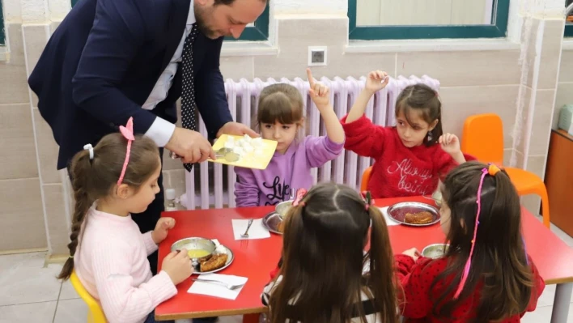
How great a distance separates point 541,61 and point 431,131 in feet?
3.93

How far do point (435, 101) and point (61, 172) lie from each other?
72.7 inches

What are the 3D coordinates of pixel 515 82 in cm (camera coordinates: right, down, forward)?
(131, -45, 352)

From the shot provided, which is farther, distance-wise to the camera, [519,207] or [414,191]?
[414,191]

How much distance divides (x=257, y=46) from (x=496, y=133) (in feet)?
4.72

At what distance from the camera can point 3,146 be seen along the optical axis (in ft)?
10.2

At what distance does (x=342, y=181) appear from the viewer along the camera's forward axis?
3.41 m

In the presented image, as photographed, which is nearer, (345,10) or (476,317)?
(476,317)

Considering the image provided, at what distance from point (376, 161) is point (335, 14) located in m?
0.90

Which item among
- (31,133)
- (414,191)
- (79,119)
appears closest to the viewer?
(79,119)

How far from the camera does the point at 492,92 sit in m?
3.50

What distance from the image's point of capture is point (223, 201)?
3.36 m

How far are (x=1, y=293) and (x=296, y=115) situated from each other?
1.70 meters

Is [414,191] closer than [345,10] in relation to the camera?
Yes

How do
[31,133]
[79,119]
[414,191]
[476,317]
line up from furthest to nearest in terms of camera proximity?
1. [31,133]
2. [414,191]
3. [79,119]
4. [476,317]

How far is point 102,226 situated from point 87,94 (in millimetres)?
432

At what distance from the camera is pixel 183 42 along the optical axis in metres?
2.14

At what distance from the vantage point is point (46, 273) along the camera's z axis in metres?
3.15

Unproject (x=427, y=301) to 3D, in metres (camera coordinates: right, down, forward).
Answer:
(0.39, 0.39, 1.69)

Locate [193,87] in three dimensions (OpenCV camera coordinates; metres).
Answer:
(-0.35, -0.28, 2.30)

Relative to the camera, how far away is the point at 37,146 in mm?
3020

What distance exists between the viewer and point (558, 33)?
3.36m

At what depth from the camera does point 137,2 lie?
1.94 m
